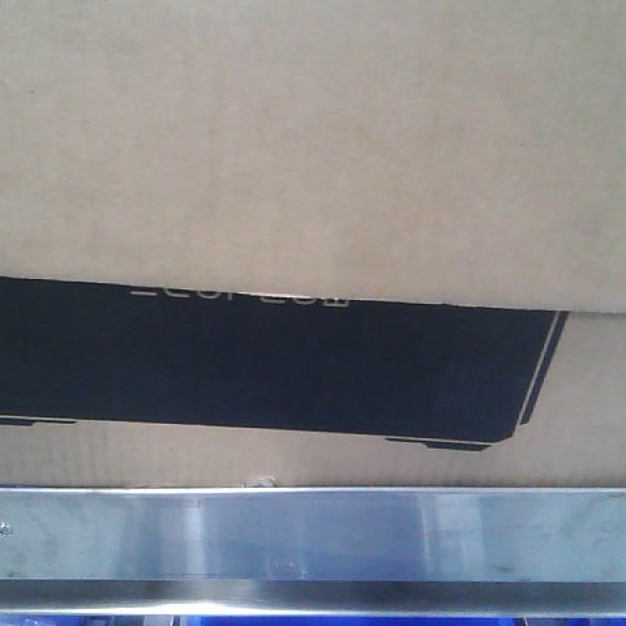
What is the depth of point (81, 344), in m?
0.256
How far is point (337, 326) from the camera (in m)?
0.252
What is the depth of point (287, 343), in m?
0.257
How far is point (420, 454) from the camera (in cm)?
28.7
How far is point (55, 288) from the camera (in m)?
0.243
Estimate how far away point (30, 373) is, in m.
0.263
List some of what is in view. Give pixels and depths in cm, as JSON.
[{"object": "brown cardboard box", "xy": [65, 284], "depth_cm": 24.2}]
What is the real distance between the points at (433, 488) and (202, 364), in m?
0.123
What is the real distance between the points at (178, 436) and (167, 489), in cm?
3.2
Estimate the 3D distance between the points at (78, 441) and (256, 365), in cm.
8.9
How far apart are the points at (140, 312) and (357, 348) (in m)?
0.087
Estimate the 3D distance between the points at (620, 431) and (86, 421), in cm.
23.2
